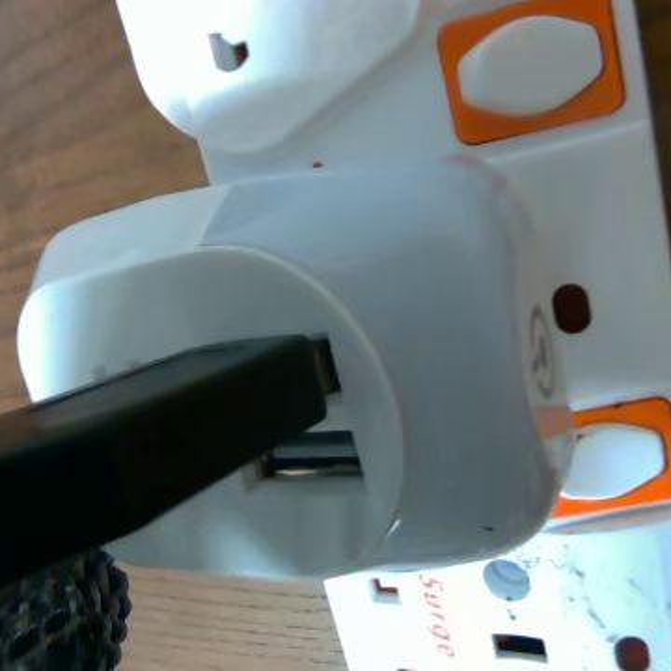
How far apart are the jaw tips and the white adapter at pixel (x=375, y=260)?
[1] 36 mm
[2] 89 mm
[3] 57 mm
3
